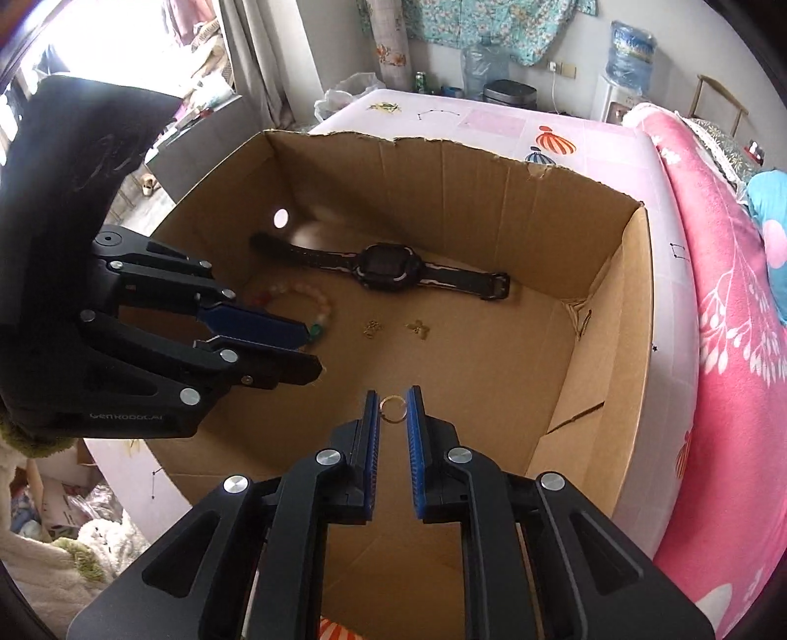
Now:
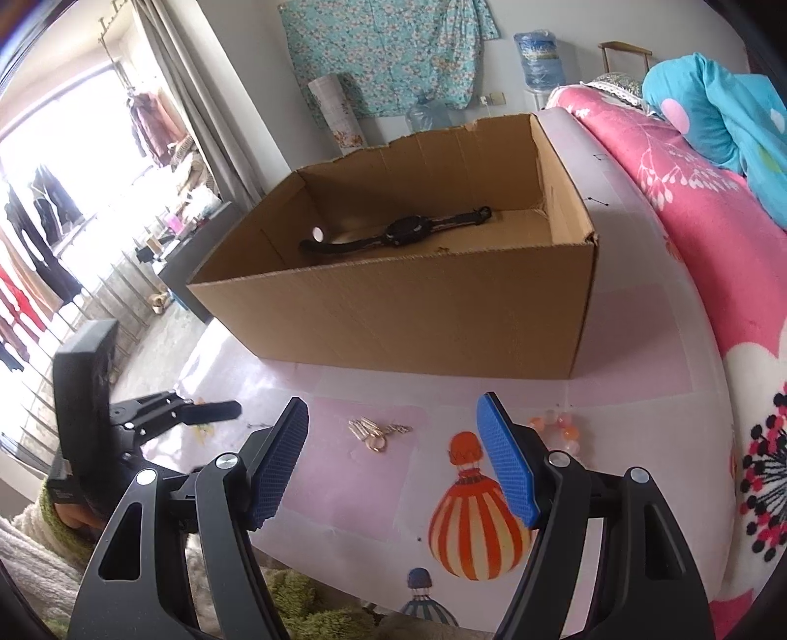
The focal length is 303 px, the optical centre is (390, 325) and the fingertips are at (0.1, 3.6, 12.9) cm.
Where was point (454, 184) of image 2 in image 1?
[478, 232]
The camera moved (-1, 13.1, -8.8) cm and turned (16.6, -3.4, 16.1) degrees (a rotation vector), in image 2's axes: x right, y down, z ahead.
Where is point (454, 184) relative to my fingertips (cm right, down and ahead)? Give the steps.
Same point in image 1: (478, 232)
Lens distortion: too large to triangulate
Estimated depth ≈ 30.0 cm
Right of the camera ≈ 7.0 cm
Down from the camera ≈ -15.4 cm
From the fingertips = (right, down, depth) - fingertips = (7.0, -15.4, 30.0) - (0.1, 3.6, 12.9) = (6.9, -19.0, 17.1) cm
Between the fingers? no
